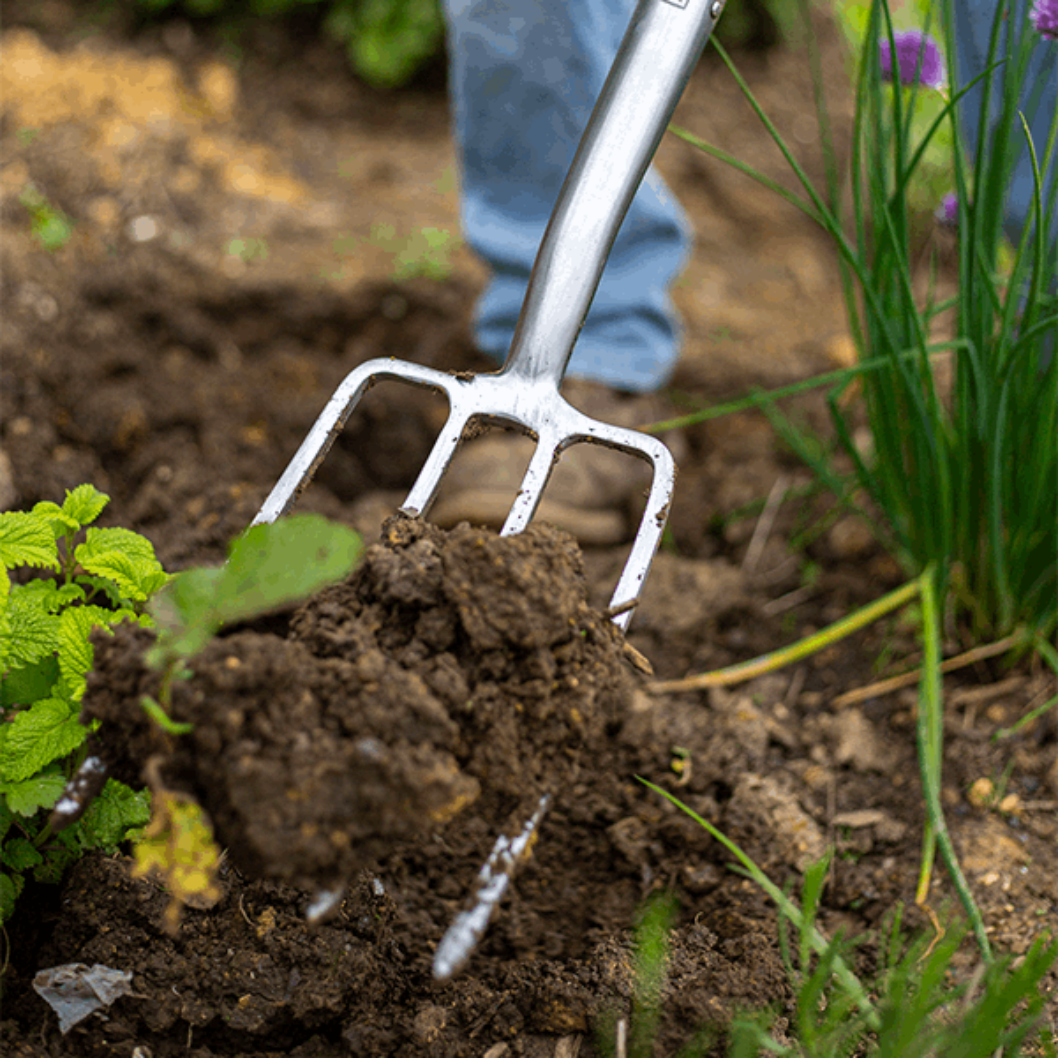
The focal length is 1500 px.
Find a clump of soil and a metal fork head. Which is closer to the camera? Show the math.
Clump of soil: at (387, 702), depth ≈ 66.3 cm
Metal fork head: at (512, 413), depth ≈ 80.8 cm
Compare the depths: 66.3 < 80.8
Closer to the camera: clump of soil
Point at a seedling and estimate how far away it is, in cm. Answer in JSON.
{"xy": [187, 635], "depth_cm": 65.0}
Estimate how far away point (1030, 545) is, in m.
0.95
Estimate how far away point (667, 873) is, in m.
0.86
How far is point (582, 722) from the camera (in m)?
0.70
